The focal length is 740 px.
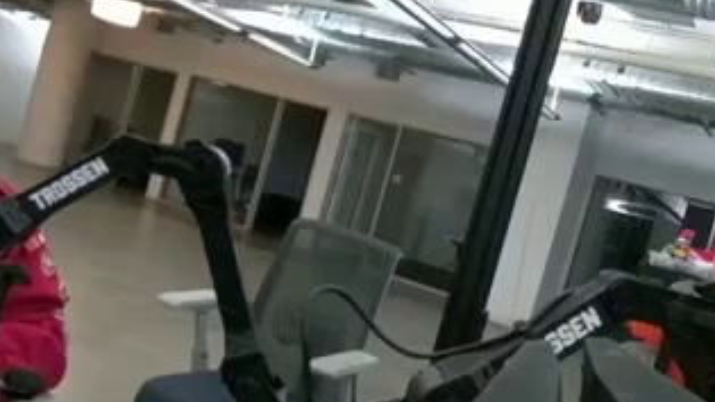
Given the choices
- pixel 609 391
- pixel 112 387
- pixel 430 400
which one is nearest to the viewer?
pixel 609 391

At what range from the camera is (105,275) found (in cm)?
566.4

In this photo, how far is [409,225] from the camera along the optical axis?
5.08 metres

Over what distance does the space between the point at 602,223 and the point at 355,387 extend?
3192mm

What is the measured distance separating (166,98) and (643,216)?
350.1 cm

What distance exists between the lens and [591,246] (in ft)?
16.10

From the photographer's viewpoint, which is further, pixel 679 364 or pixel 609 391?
pixel 679 364

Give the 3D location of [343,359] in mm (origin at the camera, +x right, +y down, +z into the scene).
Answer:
(-32, 470, 2185)

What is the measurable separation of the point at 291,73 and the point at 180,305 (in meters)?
3.28

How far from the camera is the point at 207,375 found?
8.058ft

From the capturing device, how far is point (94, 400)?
3.42 metres

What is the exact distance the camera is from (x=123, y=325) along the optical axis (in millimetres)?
4551

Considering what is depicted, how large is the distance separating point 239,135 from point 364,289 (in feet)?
10.85

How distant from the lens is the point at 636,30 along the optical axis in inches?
174.31

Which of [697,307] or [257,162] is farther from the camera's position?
[257,162]

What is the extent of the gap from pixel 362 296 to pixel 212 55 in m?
3.65

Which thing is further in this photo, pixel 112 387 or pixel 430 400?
pixel 112 387

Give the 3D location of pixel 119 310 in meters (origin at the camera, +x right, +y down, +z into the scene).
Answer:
(-1.459, 0.695, 4.920)

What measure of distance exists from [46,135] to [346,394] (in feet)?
14.27

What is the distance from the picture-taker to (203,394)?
89.75 inches

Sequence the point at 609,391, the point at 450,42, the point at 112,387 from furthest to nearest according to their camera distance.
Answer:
the point at 450,42 > the point at 112,387 > the point at 609,391

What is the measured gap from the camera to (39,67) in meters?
5.93

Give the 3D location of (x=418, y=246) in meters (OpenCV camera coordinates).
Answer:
(0.437, 0.314, 5.039)
